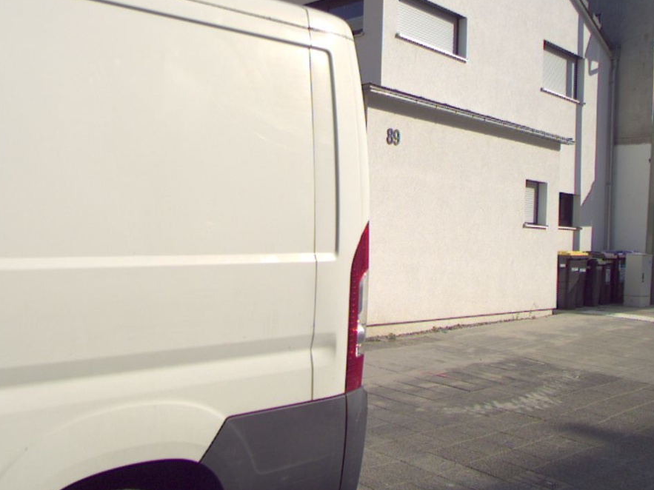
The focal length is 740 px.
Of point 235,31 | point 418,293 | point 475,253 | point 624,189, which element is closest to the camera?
point 235,31

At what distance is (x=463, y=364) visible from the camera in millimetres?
8071

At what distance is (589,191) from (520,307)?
4897mm

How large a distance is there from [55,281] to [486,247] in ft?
34.3

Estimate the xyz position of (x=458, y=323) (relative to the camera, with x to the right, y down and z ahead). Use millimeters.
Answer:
(1944, 1128, 11136)

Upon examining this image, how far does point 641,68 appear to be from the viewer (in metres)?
16.8

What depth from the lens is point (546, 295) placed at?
43.7 feet

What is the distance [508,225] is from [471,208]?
1.19 meters

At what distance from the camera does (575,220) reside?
52.8ft

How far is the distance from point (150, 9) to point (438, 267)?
9.01 m

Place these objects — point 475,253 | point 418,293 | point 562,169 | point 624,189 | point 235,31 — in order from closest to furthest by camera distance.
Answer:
point 235,31
point 418,293
point 475,253
point 562,169
point 624,189

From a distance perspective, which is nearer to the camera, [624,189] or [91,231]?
[91,231]

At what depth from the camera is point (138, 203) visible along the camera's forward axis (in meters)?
2.04

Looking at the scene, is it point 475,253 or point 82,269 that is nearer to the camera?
point 82,269

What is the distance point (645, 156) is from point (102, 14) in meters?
16.7

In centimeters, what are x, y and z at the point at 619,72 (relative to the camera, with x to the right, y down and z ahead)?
(658, -373, 1709)

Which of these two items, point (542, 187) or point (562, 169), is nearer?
point (542, 187)

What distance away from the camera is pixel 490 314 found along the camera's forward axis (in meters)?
12.0

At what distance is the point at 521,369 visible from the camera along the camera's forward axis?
7.99m

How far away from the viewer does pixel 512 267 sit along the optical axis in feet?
40.7

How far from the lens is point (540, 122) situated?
1454 cm

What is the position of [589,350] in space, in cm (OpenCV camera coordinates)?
(329, 128, 947)

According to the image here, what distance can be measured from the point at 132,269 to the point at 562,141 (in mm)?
14505
